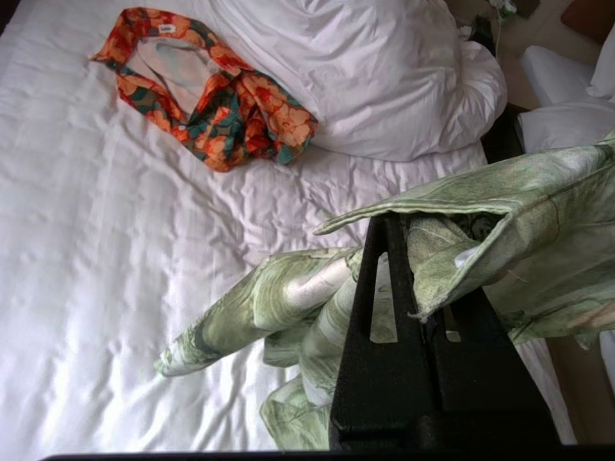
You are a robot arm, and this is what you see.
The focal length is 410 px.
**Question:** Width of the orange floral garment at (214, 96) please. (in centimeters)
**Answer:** Looks like 22 cm.

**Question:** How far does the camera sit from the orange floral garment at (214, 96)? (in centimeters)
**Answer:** The orange floral garment at (214, 96) sits about 79 cm away.

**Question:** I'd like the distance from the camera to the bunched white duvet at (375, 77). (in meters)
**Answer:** It's roughly 0.91 m from the lens.

